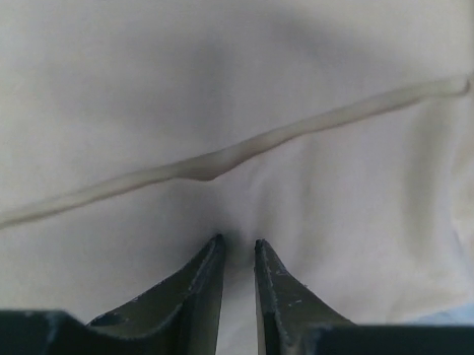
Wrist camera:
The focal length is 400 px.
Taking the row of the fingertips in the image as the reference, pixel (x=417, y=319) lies below it.
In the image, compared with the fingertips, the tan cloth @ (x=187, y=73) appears higher.
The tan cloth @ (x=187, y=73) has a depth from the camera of 125 mm.
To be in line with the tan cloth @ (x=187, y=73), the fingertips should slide 16 mm left.
